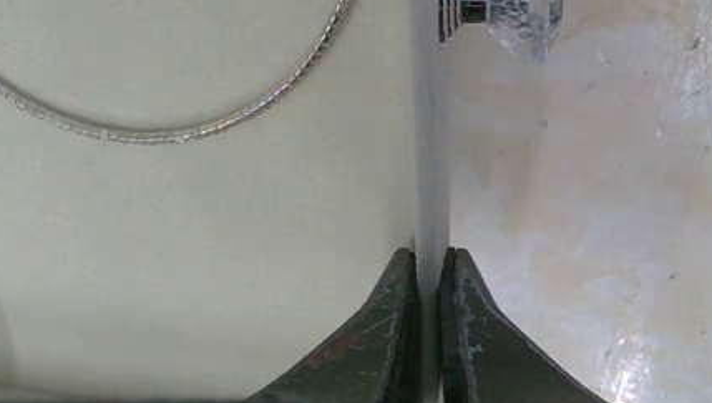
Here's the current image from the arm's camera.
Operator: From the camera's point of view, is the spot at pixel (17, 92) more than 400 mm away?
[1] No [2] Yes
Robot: [1]
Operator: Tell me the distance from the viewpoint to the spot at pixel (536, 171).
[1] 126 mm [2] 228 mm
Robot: [2]
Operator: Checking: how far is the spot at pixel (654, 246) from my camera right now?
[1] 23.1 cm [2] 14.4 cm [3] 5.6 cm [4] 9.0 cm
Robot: [1]
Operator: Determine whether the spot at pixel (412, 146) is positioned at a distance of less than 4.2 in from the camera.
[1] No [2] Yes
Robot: [1]
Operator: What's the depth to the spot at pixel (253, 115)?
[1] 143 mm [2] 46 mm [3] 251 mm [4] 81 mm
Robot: [1]
